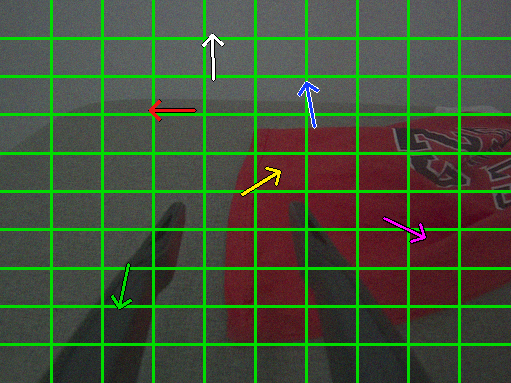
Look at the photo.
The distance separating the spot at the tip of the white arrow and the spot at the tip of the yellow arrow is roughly forty-five centimetres.
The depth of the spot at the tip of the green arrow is six centimetres.
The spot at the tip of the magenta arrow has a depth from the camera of twenty centimetres.
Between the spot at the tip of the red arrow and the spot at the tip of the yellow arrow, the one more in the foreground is the spot at the tip of the yellow arrow.
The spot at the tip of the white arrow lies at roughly fifty-five centimetres from the camera.
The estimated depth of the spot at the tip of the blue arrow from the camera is sixty centimetres.
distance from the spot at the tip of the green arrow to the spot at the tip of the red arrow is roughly thirty-eight centimetres
